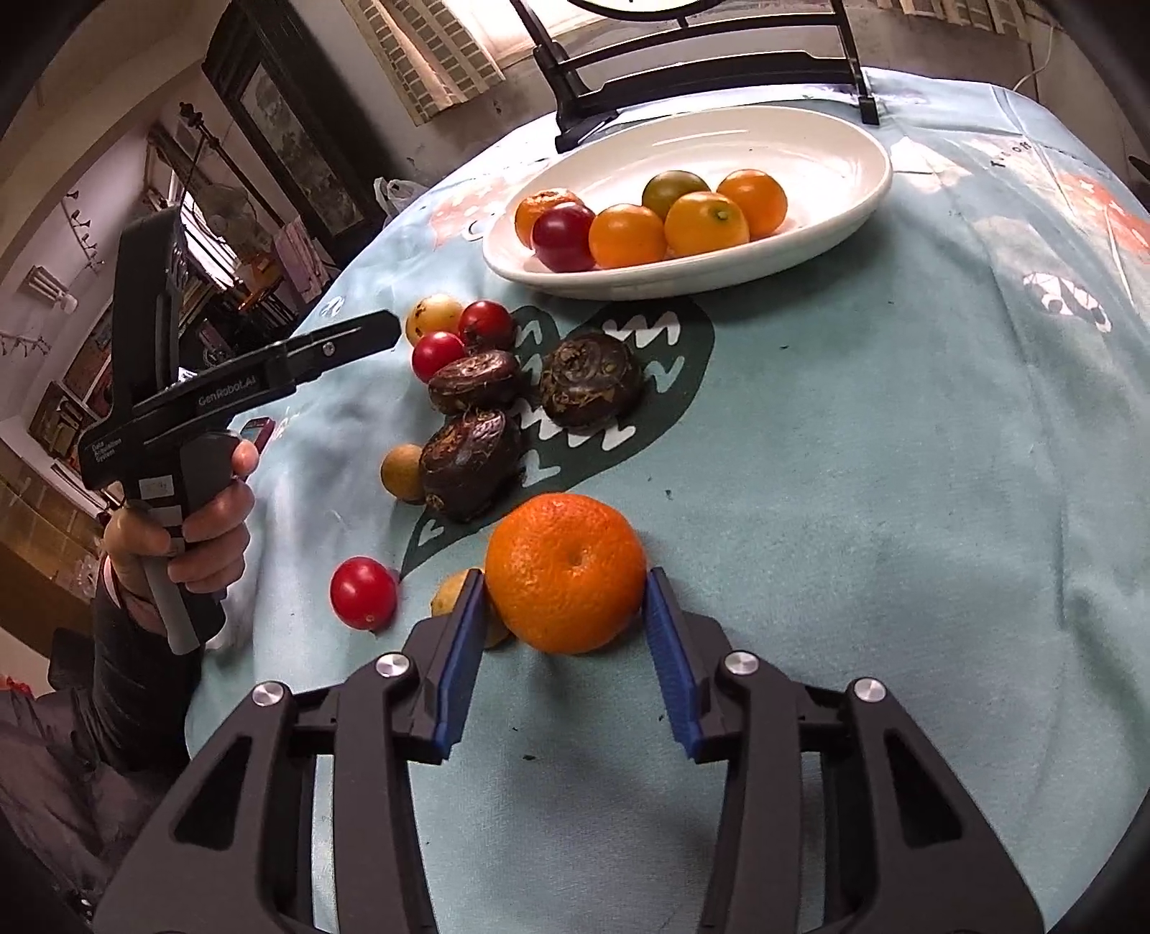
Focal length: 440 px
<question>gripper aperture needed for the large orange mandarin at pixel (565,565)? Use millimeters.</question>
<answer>43 mm</answer>
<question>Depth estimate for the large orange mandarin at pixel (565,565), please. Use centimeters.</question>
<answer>10.9 cm</answer>
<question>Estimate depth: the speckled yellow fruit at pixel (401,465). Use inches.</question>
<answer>7.4 in</answer>
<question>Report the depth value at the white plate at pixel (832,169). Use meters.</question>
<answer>0.191 m</answer>
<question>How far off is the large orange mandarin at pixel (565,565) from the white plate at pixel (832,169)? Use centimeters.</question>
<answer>27.9 cm</answer>
